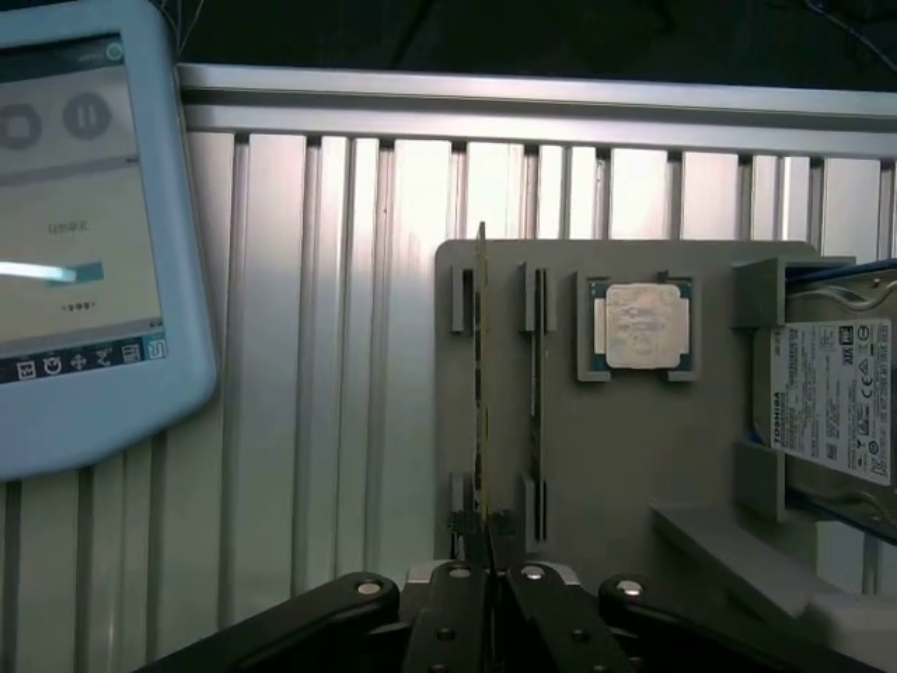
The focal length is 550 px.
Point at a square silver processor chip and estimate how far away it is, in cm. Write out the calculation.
Location: (639, 316)
Edge pixels: (594, 326), (688, 326)
Size in the image = 688 - 594 = 94 px
Physical size ≈ 4.9 cm
Distance = focal length × physical size / size in the image = 550 × 4.9 / 94 = 28.7 cm
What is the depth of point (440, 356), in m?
0.296
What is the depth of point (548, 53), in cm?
111.9
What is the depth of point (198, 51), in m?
1.152
